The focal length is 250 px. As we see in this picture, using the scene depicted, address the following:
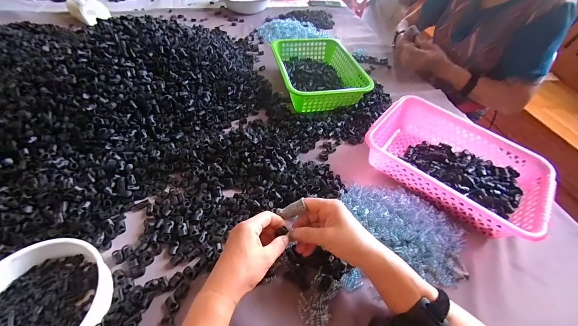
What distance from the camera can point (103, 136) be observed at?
0.478 metres

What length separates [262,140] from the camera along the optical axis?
0.521m

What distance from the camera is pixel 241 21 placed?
105.3 centimetres

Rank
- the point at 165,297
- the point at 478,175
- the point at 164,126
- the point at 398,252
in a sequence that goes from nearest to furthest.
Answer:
1. the point at 165,297
2. the point at 398,252
3. the point at 478,175
4. the point at 164,126

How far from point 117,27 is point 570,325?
0.997 meters

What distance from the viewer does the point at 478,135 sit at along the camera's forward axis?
1.725 ft

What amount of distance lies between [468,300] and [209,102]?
0.625 metres

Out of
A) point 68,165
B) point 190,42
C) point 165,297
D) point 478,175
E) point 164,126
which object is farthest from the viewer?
point 190,42

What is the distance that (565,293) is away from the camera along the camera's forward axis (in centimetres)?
37.7

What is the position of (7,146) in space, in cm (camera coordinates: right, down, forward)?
(-49.7, -2.8, 43.6)

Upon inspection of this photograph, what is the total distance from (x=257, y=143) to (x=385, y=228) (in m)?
0.288

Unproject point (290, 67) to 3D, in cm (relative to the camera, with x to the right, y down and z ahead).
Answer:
(0.4, -28.1, 72.8)

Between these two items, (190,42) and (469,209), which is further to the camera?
(190,42)

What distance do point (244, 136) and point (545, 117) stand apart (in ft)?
4.420

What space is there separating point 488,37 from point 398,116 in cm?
55.1

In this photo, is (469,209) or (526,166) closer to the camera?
(469,209)

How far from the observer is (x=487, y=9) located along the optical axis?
2.608 feet

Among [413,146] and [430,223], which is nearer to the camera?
[430,223]

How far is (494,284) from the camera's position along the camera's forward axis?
15.29 inches

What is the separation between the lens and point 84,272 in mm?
349

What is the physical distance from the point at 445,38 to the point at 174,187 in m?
1.048

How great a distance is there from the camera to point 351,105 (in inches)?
25.44

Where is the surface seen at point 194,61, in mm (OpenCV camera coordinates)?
(-237, -252, 617)
